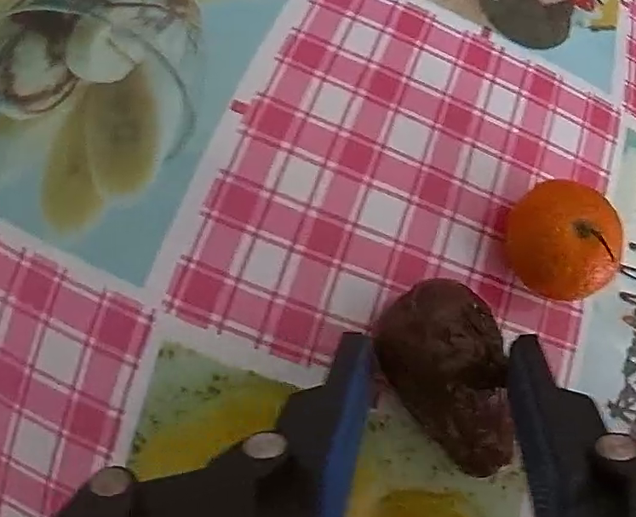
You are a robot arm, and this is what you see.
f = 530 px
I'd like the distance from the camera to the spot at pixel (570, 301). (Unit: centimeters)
Somewhere near 15.7cm.
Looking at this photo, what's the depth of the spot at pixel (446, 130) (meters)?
0.160m, roughly.
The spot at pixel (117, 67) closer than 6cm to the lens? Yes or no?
no
